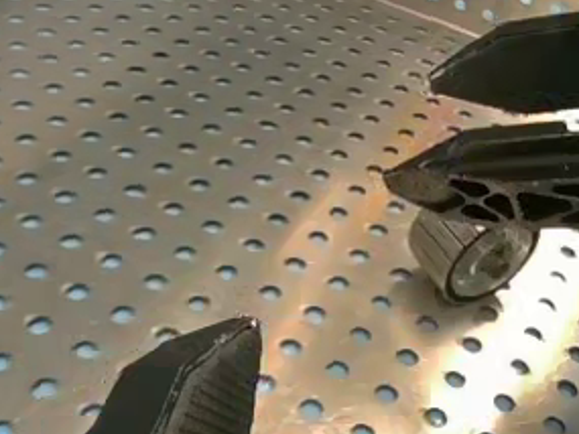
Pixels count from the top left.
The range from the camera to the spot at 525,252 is 24.3 cm.
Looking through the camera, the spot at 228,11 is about 36.6 cm away.
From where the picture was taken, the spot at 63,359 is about 21.7 cm away.
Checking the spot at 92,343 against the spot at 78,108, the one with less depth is the spot at 92,343.
